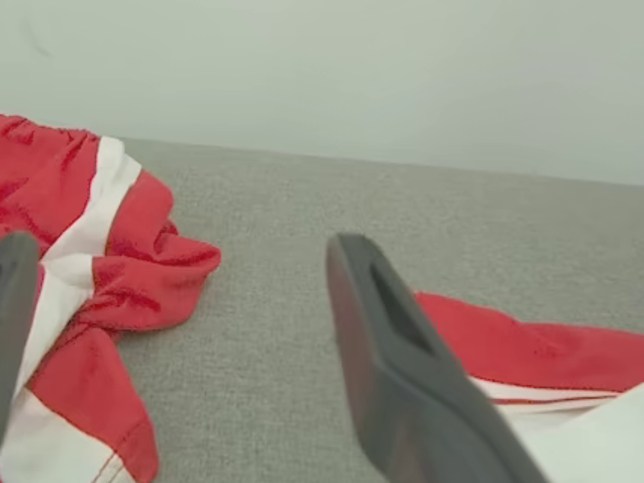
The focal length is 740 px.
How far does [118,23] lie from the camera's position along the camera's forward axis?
0.581 metres

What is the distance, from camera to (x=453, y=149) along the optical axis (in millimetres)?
664

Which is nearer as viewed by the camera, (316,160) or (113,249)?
(113,249)

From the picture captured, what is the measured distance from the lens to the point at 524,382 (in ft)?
0.973

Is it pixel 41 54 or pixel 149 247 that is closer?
pixel 149 247

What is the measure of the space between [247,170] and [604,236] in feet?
0.638

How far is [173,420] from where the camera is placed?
267mm

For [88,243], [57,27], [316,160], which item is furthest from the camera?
[57,27]

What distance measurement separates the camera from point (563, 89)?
2.122 ft

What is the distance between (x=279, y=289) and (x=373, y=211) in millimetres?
100

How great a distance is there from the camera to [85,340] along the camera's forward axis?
266mm

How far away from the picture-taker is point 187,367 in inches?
11.31

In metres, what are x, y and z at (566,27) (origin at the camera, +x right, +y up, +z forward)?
(0.190, 0.170, 0.620)

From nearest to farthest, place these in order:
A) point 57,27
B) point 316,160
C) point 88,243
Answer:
point 88,243
point 316,160
point 57,27

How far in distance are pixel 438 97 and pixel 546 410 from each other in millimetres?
400

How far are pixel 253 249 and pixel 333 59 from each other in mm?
296

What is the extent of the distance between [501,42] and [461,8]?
0.045m

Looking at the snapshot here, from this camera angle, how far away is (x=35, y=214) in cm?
32.2

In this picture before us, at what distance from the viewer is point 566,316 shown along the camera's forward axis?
1.150 ft

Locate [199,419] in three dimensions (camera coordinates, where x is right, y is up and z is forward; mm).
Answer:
(-45, -65, 269)

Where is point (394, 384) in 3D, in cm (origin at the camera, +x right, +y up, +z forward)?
(0.8, -1.6, 8.7)

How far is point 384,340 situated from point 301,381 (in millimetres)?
206

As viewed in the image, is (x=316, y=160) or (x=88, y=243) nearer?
(x=88, y=243)
